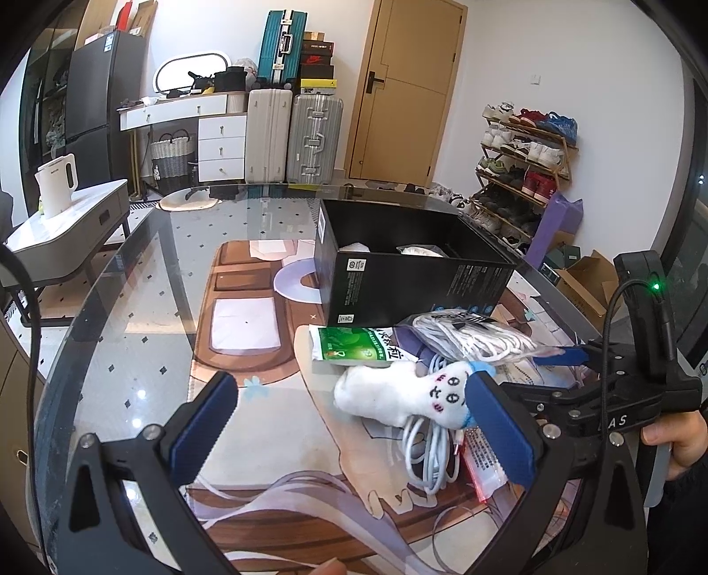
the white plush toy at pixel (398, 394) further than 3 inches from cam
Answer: yep
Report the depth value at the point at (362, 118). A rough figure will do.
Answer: around 81 inches
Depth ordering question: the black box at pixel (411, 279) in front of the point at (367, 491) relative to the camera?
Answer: nope
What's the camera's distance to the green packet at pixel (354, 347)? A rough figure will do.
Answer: around 7 inches
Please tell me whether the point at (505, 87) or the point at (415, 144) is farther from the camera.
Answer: the point at (415, 144)
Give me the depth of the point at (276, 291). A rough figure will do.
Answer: around 10 inches
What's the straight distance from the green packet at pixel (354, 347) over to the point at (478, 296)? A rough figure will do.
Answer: around 6 inches
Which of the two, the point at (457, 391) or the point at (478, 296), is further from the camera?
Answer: the point at (478, 296)
